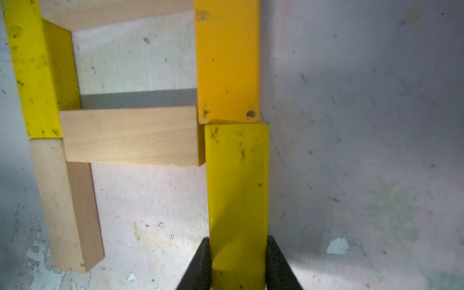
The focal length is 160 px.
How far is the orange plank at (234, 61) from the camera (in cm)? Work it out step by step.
Actual size ≈ 2.9 cm
Endpoints: (196, 62), (259, 61)
Size in pixels = √((259 − 196)² + (62 − 61)²) = 63 px
Distance from the camera = focal length × actual size ÷ size in pixels = 160 × 2.9 ÷ 63 = 7.4 cm
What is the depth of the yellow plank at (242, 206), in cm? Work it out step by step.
Actual size ≈ 2.8 cm
Endpoints: (208, 206), (267, 206)
Size in pixels = 267 − 208 = 59 px
Distance from the camera = focal length × actual size ÷ size in pixels = 160 × 2.8 ÷ 59 = 7.6 cm
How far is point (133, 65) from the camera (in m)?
0.101
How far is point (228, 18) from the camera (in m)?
0.071
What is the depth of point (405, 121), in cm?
7.6
